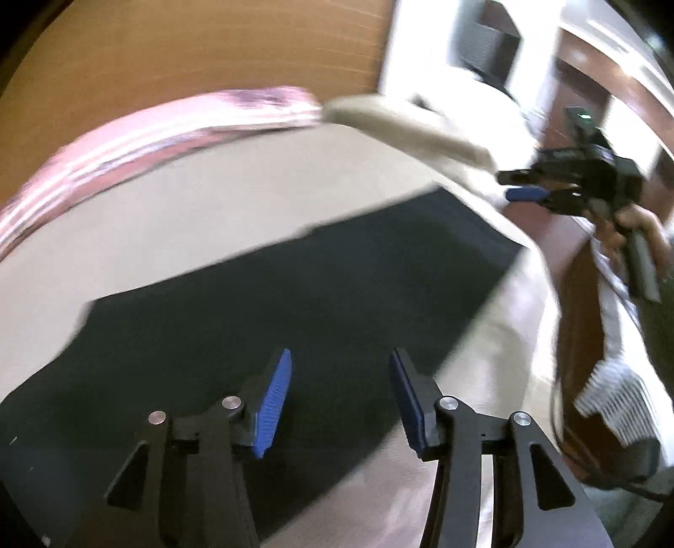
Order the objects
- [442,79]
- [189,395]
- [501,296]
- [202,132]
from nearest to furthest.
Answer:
[189,395], [501,296], [202,132], [442,79]

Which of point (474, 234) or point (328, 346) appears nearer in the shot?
point (328, 346)

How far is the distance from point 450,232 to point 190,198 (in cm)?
34.7

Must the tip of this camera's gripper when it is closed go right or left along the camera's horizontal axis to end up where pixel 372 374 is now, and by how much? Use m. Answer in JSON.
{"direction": "right", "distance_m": 0.025}

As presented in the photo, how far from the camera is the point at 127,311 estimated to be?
16.6cm

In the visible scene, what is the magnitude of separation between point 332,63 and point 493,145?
580 millimetres

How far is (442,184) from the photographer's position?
0.430 metres

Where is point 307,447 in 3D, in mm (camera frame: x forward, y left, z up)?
(140, 19, -103)

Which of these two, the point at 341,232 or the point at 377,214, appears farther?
the point at 377,214

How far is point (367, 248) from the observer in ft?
0.884

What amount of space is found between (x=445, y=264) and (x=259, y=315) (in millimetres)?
205

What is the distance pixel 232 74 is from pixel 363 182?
1.520 feet

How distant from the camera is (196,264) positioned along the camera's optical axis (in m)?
0.223

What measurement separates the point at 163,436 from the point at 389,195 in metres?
0.373

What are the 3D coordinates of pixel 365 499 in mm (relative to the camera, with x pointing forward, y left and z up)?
(120, -17, -134)

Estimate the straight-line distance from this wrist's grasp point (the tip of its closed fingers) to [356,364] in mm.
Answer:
61

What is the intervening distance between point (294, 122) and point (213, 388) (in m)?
0.541

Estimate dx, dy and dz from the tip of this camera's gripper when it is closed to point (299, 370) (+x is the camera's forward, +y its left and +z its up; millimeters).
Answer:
(44, 27, -26)

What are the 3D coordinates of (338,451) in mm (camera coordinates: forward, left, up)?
(141, 0, -106)

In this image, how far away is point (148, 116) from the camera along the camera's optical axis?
0.282 meters

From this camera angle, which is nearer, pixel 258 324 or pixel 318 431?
pixel 318 431

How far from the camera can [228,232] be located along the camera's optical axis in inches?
10.09

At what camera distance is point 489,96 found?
2.620ft

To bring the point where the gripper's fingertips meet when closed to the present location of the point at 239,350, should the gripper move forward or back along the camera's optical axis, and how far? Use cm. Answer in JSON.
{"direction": "forward", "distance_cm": 4.4}

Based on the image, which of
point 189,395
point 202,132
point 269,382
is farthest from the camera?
point 202,132

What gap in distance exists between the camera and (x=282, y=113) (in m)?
0.451

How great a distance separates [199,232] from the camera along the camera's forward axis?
24.9 cm
